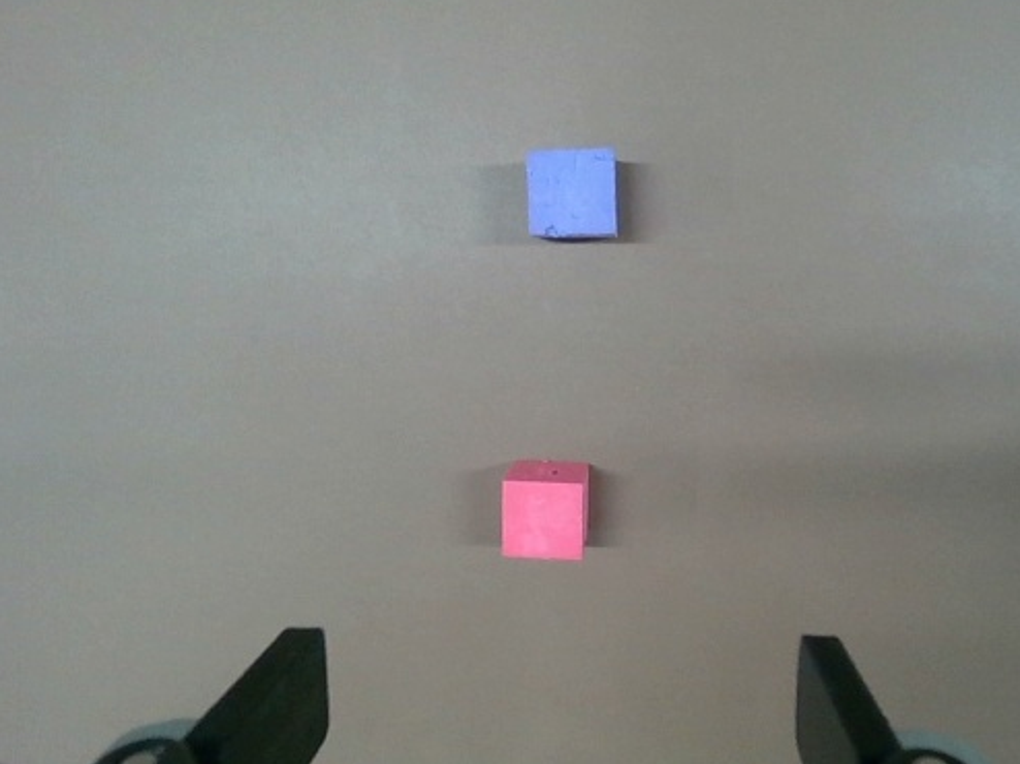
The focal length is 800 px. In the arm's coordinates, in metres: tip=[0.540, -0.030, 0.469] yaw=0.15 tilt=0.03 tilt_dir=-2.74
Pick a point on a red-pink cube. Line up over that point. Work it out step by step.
Red-pink cube: pixel (546, 508)
Going straight down, the gripper lands at: (619, 399)
Offset right in the picture ≈ -0.053 m
Offset up in the picture ≈ -0.073 m
Picture right, in the arm's axes = (cos(yaw), sin(yaw)) = (cos(0.15), sin(0.15)) = (0.989, 0.149)
Picture up, in the arm's axes = (-sin(yaw), cos(yaw)) = (-0.149, 0.989)
Move = offset right × picture right + offset up × picture up = -0.053 × (0.989, 0.149) + (-0.073) × (-0.149, 0.989) = (-0.042, -0.080) m
New position = tip + move = (0.540, -0.030) + (-0.042, -0.080) = (0.498, -0.110) m
Distance to move = √((-0.042)² + (-0.080)²) = 0.090 m
Lined up to begin with (within 0.02 m)? 0.090 ≥ 0.02, so no
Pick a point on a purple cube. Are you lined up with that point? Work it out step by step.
Purple cube: pixel (570, 195)
Going straight down, the gripper lands at: (619, 399)
Offset right in the picture ≈ -0.028 m
Offset up in the picture ≈ 0.153 m
Picture right, in the arm's axes = (cos(yaw), sin(yaw)) = (cos(0.15), sin(0.15)) = (0.989, 0.149)
Picture up, in the arm's axes = (-sin(yaw), cos(yaw)) = (-0.149, 0.989)
Move = offset right × picture right + offset up × picture up = -0.028 × (0.989, 0.149) + 0.153 × (-0.149, 0.989) = (-0.050, 0.147) m
New position = tip + move = (0.540, -0.030) + (-0.050, 0.147) = (0.490, 0.117) m
Distance to move = √((-0.050)² + 0.147²) = 0.155 m
Lined up (within 0.02 m)? 0.155 ≥ 0.02, so no
